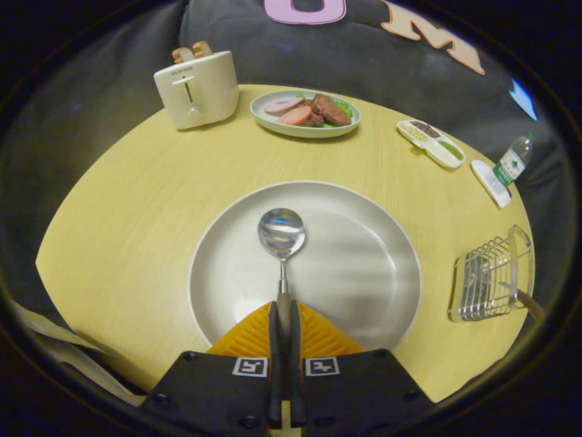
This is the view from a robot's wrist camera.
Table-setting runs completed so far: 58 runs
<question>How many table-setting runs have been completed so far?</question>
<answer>So far, 58 runs have been completed.</answer>
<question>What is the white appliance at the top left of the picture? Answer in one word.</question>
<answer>Toaster</answer>
<question>Are the camera and the yellow table at pixel (137, 200) separated by more than 6 inches? Return a boolean.</question>
<answer>true</answer>
<question>Estimate the distance between the camera and the big pale plate at pixel (379, 315). Give it in inches. Digits only.</question>
<answer>6.0</answer>
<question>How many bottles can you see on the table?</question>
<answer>One bottle</answer>
<question>How long would a straight line from the big pale plate at pixel (379, 315) to pixel (344, 348) be, in inches? Digits only.</question>
<answer>3.9</answer>
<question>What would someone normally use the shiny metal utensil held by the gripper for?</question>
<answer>Scooping or serving food</answer>
